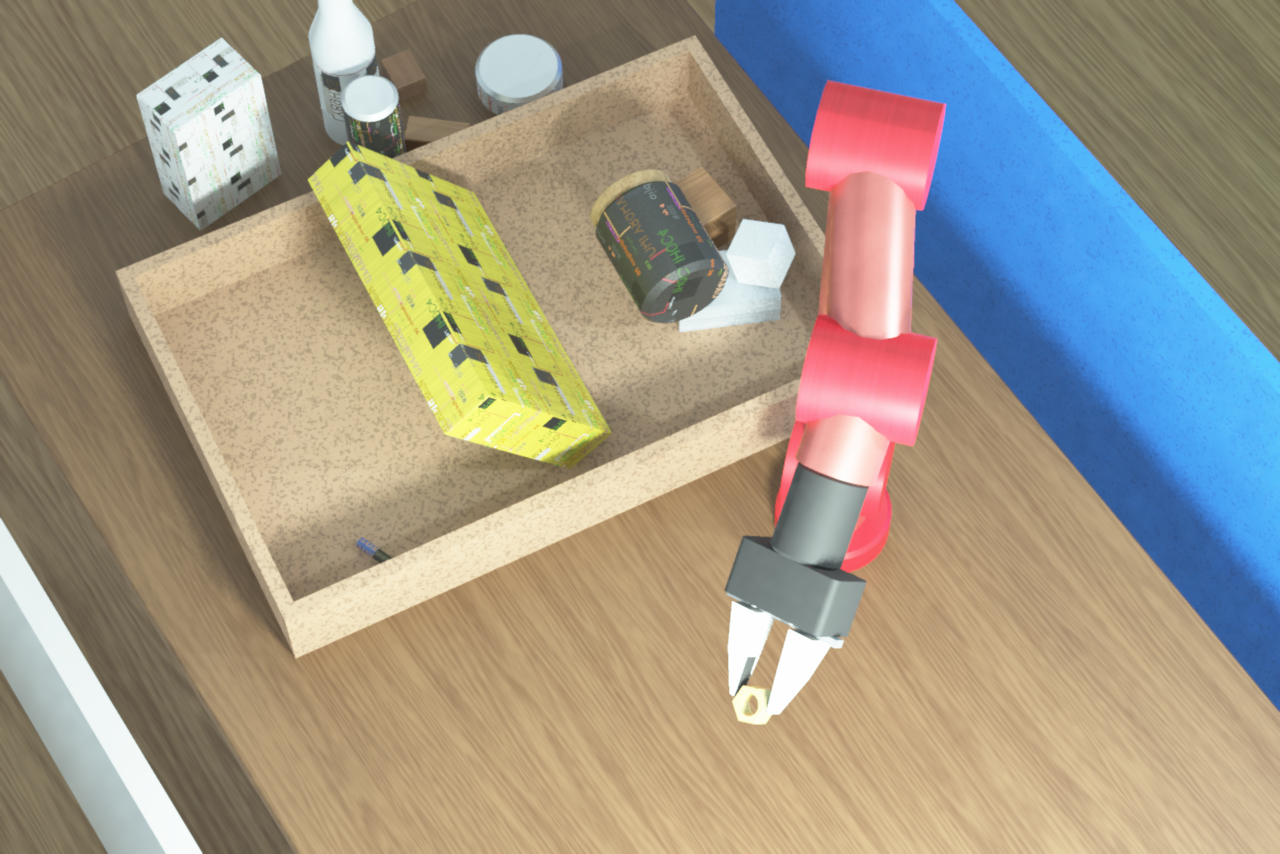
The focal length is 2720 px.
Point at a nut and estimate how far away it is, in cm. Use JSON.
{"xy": [744, 704], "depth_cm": 198.7}
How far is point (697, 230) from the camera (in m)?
2.467
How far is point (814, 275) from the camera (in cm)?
255.1
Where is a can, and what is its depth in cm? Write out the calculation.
Pixel: (517, 72)
Endpoints: (477, 85), (556, 53)
Apparent size = √((556 − 477)² + (85 − 53)²) = 85 px
True size ≈ 8.5 cm
Distance from the camera = focal length × true size / apparent size = 2720 × 8.5 / 85 = 272.0 cm
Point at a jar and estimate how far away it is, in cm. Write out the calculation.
Pixel: (658, 246)
Endpoints: (618, 180), (697, 311)
Apparent size = √((697 − 618)² + (311 − 180)²) = 153 px
True size ≈ 14.0 cm
Distance from the camera = focal length × true size / apparent size = 2720 × 14.0 / 153 = 248.9 cm
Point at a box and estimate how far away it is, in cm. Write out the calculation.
Pixel: (458, 309)
Endpoints: (364, 148), (544, 461)
Apparent size = √((544 − 364)² + (461 − 148)²) = 361 px
True size ≈ 32.6 cm
Distance from the camera = focal length × true size / apparent size = 2720 × 32.6 / 361 = 245.6 cm
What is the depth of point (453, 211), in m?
2.522
